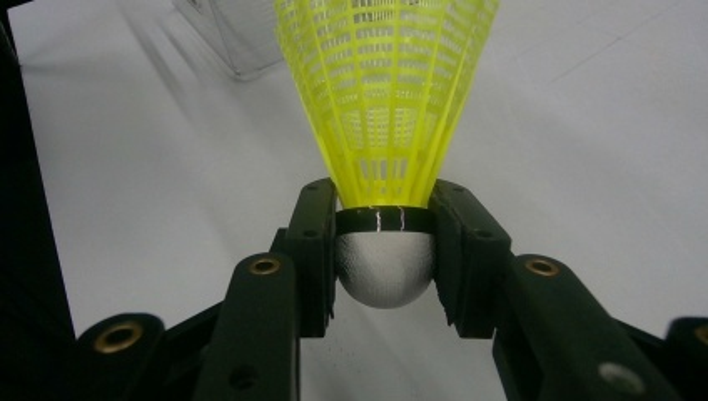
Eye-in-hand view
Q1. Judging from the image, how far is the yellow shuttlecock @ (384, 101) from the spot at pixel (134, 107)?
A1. about 0.215 m

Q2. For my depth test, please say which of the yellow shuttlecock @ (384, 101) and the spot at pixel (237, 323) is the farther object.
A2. the yellow shuttlecock @ (384, 101)

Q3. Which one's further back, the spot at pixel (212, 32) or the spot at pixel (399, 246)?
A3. the spot at pixel (212, 32)

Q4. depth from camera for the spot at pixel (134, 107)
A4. about 0.229 m

